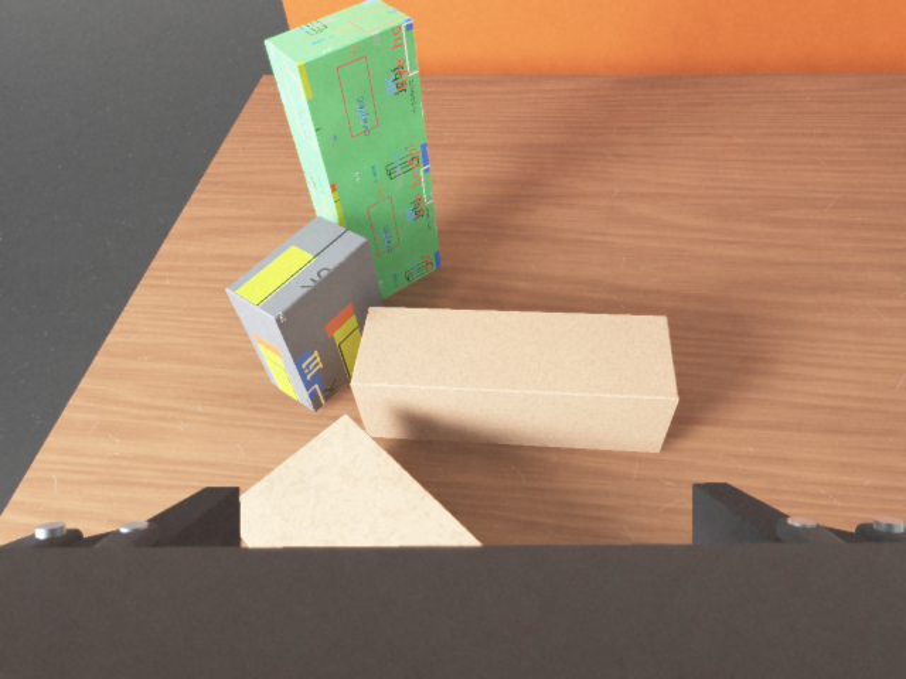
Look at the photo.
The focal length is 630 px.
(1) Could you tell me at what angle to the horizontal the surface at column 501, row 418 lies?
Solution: ~90°.
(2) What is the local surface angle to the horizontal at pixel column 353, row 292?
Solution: ~90°.
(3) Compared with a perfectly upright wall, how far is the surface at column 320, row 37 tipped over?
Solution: ~90°.
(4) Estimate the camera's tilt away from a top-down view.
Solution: ~39°.
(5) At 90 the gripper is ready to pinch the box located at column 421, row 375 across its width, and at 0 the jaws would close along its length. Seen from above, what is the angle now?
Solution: ~6°.
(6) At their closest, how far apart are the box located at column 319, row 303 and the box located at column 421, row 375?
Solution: ~1.0 cm.
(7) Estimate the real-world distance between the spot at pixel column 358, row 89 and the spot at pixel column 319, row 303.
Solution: ~11.9 cm.
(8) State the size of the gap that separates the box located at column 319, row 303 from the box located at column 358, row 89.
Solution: ~0.8 cm.
